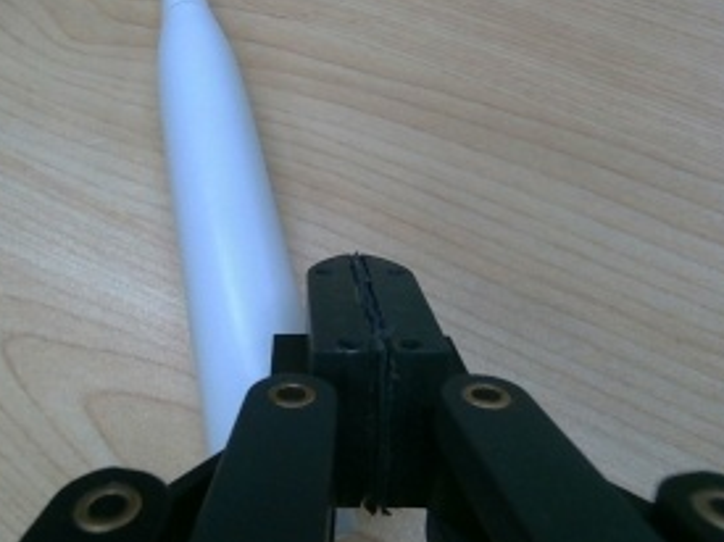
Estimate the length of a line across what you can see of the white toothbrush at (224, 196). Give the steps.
Physical span ≈ 2.4 cm
Edges: (175, 203), (269, 190)
Span in pixels = √((269 - 175)² + (203 - 190)²) = 95 px
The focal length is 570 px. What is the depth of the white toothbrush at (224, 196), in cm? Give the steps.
Distance from the camera = focal length × physical span / span in pixels = 570 × 2.4 / 95 = 14.4 cm
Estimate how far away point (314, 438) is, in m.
0.063
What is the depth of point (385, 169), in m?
0.158
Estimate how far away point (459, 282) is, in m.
0.141
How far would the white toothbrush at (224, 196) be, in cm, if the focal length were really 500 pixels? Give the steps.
Distance from the camera = focal length × physical span / span in pixels = 500 × 2.4 / 95 = 12.6 cm
